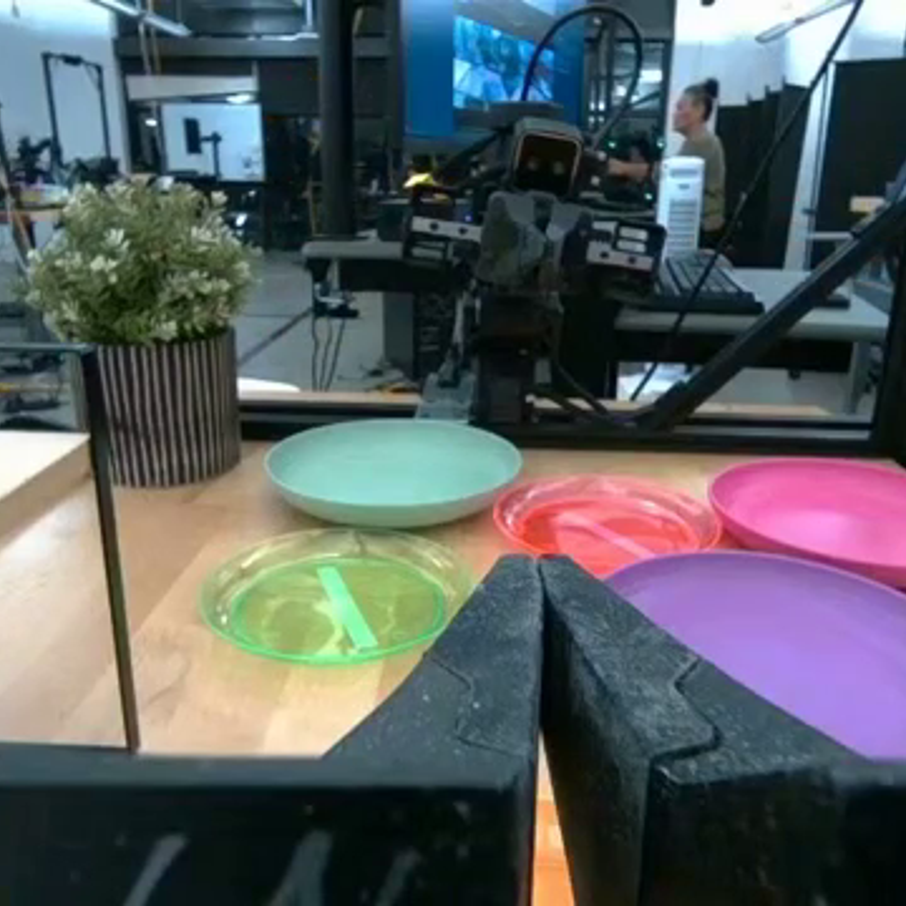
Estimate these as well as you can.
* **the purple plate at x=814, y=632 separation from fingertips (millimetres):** 394
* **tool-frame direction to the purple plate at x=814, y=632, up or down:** down
